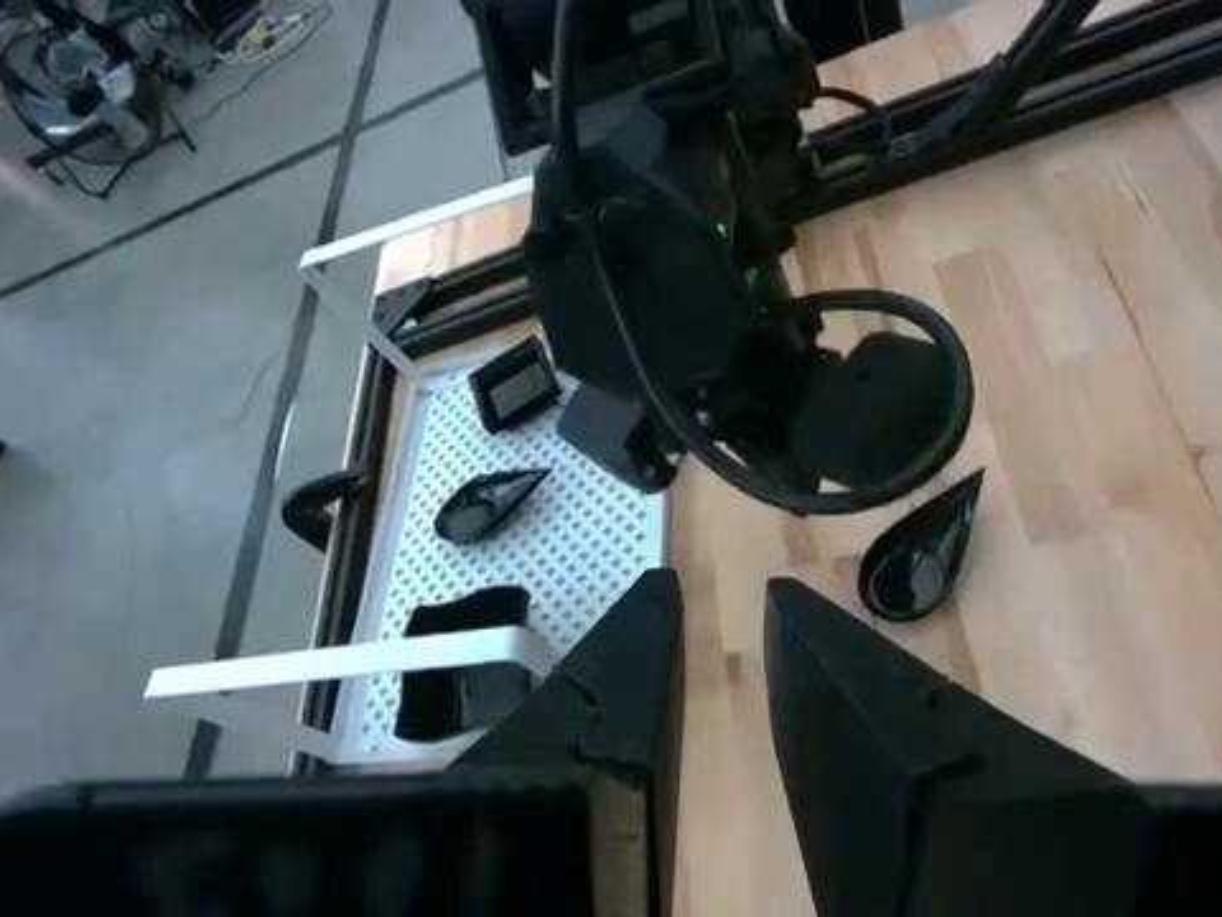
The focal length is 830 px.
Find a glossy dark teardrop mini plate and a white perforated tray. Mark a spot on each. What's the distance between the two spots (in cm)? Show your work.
Glossy dark teardrop mini plate: pixel (915, 556), depth ≈ 44.8 cm
White perforated tray: pixel (581, 543), depth ≈ 54.8 cm
Gap across the image ≈ 19.0 cm
Depth gap = 54.8 - 44.8 = 10.0 cm
Distance = sqrt(gap across the image^2 + depth gap^2) = sqrt(19.0^2 + 10.0^2) = 21.5 cm
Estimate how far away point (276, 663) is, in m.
0.391
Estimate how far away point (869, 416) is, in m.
0.290
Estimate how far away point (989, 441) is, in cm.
47.5
